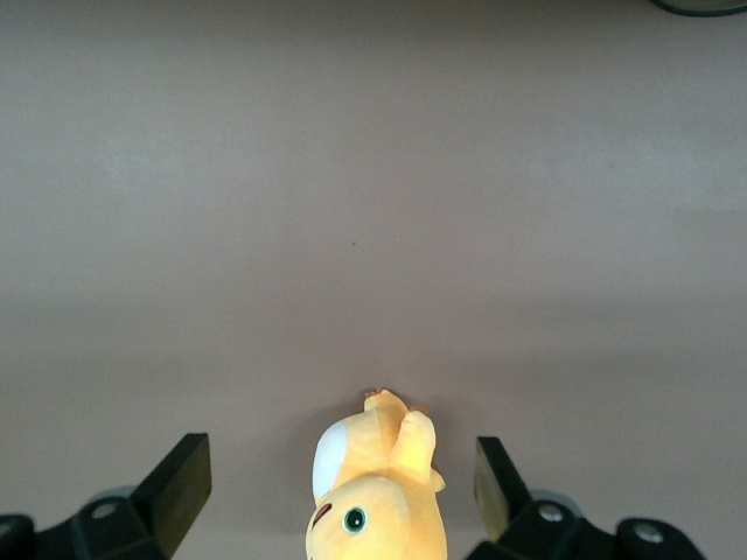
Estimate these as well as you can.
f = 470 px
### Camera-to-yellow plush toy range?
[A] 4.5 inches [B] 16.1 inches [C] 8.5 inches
B

